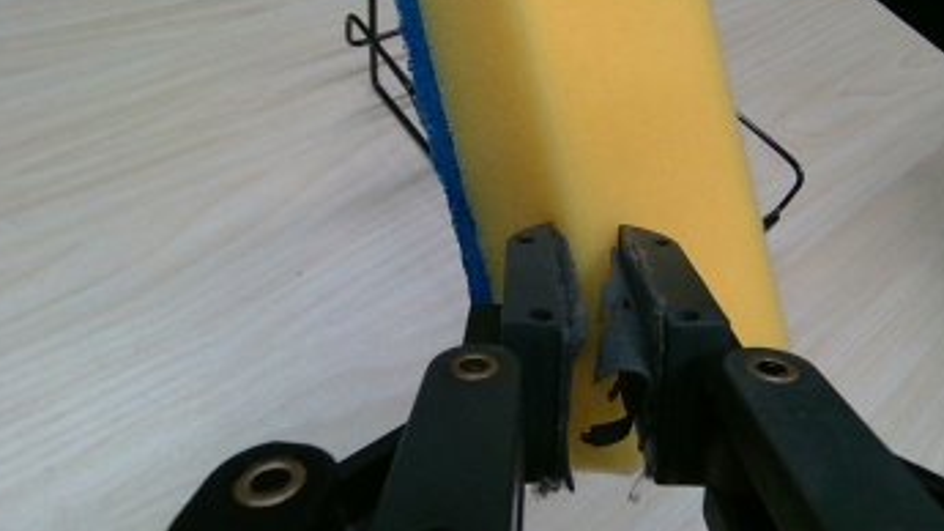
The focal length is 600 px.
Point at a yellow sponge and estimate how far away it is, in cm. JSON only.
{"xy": [600, 124], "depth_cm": 10.6}
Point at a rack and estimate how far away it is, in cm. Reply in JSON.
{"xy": [398, 97], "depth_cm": 33.4}
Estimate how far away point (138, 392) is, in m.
0.23
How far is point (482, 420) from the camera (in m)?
0.06
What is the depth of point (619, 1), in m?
0.11
